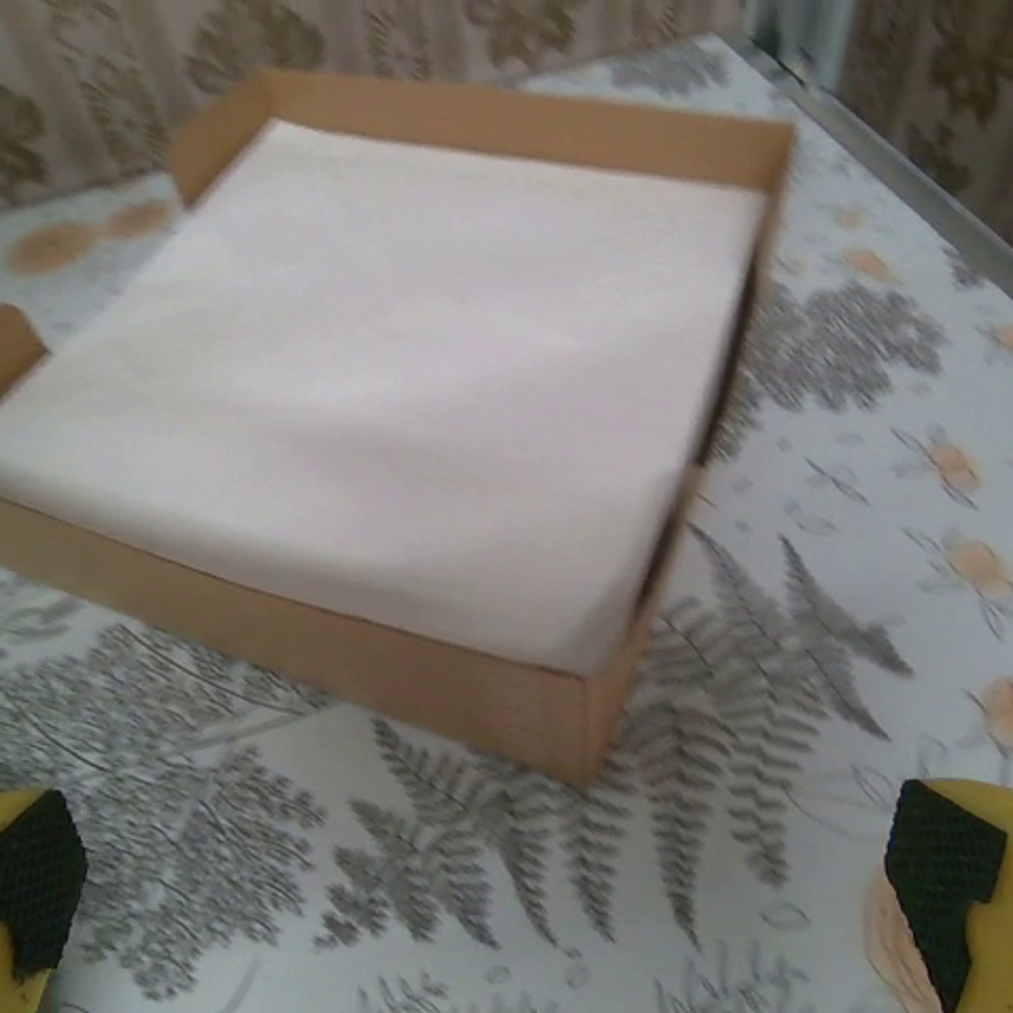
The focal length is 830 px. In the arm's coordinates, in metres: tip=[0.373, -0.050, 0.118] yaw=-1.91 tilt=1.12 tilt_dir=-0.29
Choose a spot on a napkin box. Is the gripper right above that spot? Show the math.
Napkin box: pixel (408, 402)
Where the gripper would land: (543, 986)
Gap right in the picture: about -0.025 m
Gap up in the picture: about 0.134 m
Picture right, in the arm's axes = (cos(yaw), sin(yaw)) = (cos(-1.91), sin(-1.91)) = (-0.333, -0.943)
Picture up, in the arm's axes = (-sin(yaw), cos(yaw)) = (0.943, -0.333)
Move = gap right * picture right + gap up * picture up = -0.025 * (-0.333, -0.943) + 0.134 * (0.943, -0.333) = (0.135, -0.021) m
Goal = tip + move = (0.373, -0.050) + (0.135, -0.021) = (0.508, -0.071) m
Length of the move = sqrt(0.135^2 + (-0.021)^2) = 0.137 m
Lined up (within 0.02 m)? 0.137 >= 0.02, so no
